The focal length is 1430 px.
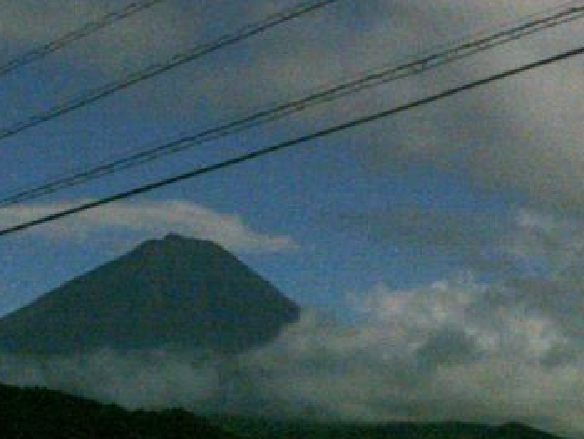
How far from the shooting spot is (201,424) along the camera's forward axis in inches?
2305

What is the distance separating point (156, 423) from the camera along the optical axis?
55932mm

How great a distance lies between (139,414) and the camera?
56.4m

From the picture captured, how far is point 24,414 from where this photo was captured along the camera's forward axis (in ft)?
172

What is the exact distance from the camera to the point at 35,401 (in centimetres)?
5482

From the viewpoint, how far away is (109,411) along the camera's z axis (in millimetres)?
54216

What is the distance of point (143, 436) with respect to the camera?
52.8 metres

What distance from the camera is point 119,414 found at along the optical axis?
179 feet
